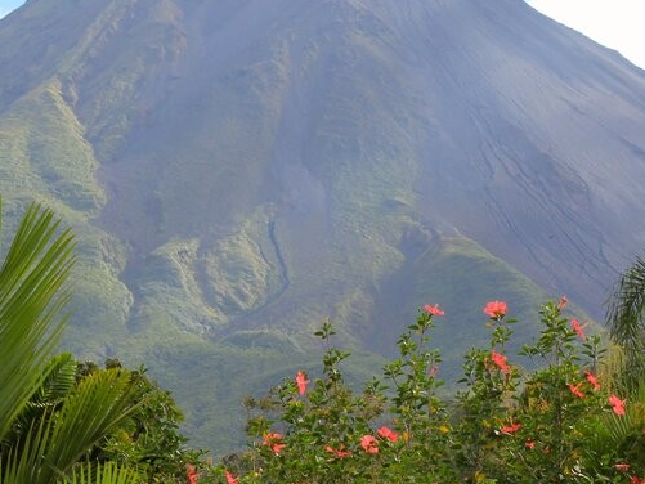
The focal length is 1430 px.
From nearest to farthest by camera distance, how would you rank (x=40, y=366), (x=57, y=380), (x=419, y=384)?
(x=40, y=366) < (x=419, y=384) < (x=57, y=380)

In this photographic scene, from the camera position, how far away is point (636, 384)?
32.5ft

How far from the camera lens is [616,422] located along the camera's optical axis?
6.72 meters

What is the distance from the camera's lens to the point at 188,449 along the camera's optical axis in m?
6.81

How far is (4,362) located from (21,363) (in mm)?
56

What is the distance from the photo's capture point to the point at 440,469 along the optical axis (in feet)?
18.0

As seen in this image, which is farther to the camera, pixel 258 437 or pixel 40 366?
pixel 258 437

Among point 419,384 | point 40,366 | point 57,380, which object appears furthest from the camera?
point 57,380

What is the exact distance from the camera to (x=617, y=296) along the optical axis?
15642mm

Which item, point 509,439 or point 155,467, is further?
point 155,467

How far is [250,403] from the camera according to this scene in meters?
16.5

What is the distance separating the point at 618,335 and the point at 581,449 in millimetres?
9307

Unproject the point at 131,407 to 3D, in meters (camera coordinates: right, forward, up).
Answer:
(-0.83, 6.24, -0.72)

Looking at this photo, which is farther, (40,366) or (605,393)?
(605,393)

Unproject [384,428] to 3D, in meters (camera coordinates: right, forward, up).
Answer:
(0.27, 6.17, -0.80)

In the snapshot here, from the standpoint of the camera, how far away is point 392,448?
5.56m

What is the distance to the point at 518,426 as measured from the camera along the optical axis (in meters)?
5.46

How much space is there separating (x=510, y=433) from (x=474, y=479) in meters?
0.23

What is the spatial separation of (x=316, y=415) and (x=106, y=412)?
106 centimetres

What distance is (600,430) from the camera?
586cm

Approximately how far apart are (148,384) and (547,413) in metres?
4.01

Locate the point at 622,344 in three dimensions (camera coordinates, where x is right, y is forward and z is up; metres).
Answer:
(2.98, 14.21, -1.02)

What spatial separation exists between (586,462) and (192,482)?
1.68 metres
